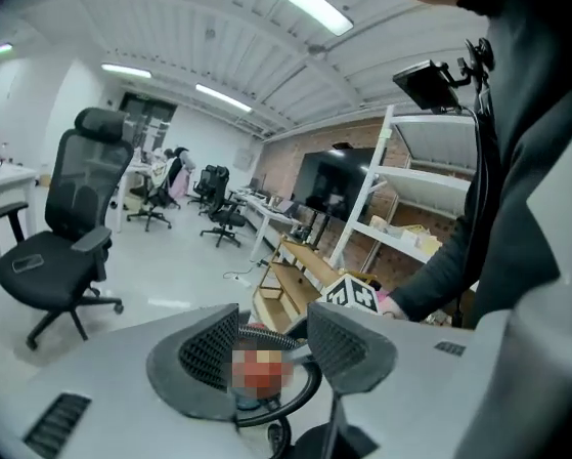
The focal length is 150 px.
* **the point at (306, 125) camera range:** 2786 millimeters
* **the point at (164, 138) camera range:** 3486 millimeters
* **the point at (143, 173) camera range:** 1448 millimeters
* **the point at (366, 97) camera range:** 1809 millimeters
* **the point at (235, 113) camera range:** 3451 millimeters
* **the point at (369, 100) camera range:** 1825 millimeters
